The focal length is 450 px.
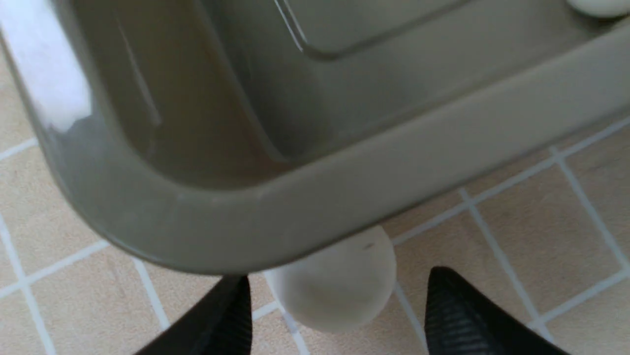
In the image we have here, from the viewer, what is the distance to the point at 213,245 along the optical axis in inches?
2.81

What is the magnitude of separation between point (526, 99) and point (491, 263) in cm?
9.8

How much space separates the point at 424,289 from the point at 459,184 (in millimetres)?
92

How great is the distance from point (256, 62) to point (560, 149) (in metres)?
0.120

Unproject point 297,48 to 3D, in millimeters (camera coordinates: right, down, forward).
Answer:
(-11, -53, 171)

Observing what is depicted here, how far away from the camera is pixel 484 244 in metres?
0.162

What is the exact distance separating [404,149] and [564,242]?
11.9cm

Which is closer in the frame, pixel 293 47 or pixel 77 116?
pixel 77 116

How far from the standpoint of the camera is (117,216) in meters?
0.072

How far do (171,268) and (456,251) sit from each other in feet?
0.380

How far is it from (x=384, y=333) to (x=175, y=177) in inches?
4.22

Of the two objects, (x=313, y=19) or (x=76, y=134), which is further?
(x=313, y=19)

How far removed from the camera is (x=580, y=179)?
168 mm

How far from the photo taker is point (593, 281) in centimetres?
16.1

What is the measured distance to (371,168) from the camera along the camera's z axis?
74mm

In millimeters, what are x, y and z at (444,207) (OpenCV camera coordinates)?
(44, 8, 164)

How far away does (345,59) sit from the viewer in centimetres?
17.0

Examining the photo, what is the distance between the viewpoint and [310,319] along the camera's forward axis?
13.1cm

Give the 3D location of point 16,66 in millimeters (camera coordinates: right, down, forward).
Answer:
(-53, -20, 77)

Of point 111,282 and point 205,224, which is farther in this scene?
point 111,282

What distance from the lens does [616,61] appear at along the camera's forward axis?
0.079 m
